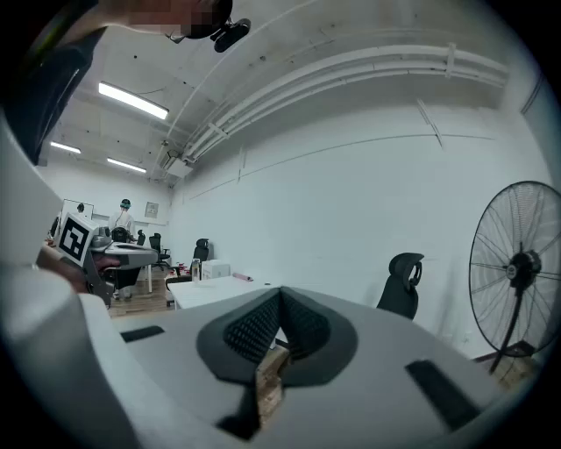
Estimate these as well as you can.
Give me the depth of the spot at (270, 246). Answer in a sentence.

The spot at (270, 246) lies at roughly 1.43 m from the camera.

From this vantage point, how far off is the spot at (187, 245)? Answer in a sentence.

The depth of the spot at (187, 245) is 2.75 m.

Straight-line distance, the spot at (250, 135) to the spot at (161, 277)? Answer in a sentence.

The distance from the spot at (250, 135) to the spot at (161, 277) is 3.91 m.

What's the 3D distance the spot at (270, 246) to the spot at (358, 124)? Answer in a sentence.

The estimated distance from the spot at (358, 124) to the spot at (270, 246) is 1.63 m.

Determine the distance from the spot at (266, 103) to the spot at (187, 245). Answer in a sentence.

The estimated distance from the spot at (187, 245) to the spot at (266, 103) is 3.22 m.

